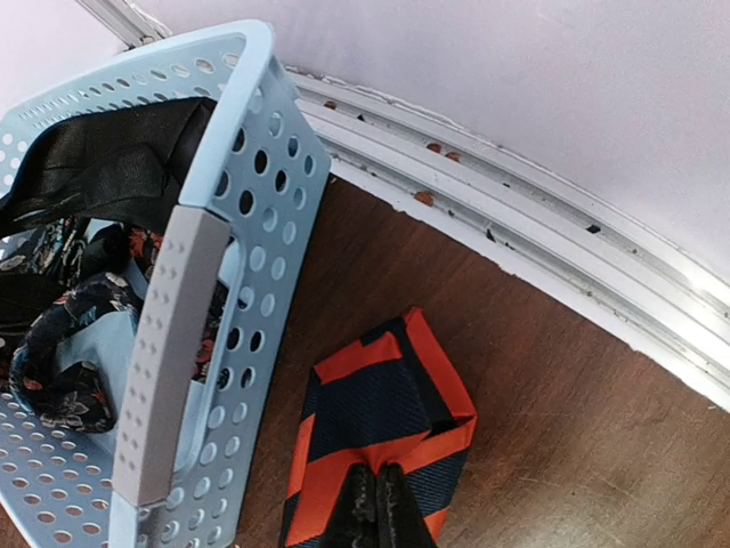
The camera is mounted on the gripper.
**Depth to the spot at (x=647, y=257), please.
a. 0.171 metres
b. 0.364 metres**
a

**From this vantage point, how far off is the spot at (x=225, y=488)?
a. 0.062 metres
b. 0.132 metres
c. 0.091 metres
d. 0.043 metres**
b

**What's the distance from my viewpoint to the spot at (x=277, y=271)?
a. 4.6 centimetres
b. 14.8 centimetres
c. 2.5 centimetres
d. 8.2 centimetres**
b

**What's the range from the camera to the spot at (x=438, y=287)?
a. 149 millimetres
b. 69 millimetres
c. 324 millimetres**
a

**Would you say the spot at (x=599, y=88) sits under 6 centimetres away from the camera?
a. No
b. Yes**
a

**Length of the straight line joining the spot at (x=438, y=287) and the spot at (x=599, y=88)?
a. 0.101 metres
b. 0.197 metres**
a

